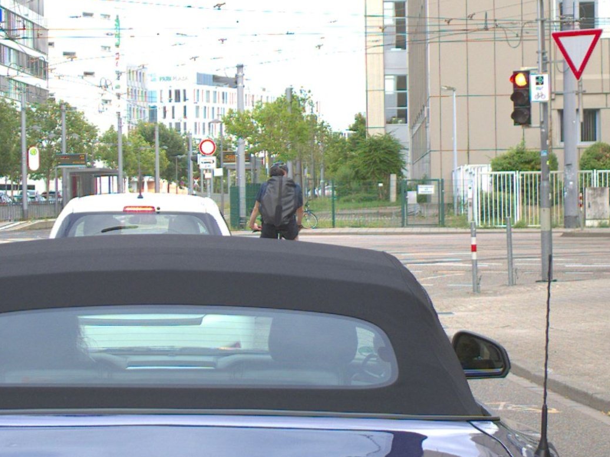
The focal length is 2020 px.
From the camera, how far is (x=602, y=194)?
243 ft

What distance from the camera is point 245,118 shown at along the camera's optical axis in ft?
255

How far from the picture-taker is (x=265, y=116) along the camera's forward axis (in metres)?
77.1

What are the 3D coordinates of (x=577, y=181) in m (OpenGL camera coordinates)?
(10.00, 1.72, -74.74)

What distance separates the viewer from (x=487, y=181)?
71231 millimetres

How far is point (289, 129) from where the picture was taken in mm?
76606

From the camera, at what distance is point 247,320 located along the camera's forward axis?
4541mm

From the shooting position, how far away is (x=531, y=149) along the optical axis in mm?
74486

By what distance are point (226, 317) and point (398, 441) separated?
22.2 inches

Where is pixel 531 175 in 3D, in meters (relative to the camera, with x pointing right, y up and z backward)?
(8.29, 1.94, -74.17)

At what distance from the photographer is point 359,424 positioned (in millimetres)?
4239

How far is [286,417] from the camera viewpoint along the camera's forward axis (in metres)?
4.19

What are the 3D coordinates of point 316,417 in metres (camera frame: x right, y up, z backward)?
(0.02, -0.39, -4.19)

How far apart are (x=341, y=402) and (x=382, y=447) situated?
31 cm

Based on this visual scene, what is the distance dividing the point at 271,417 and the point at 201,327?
1.35 feet

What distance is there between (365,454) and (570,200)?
70.7 m
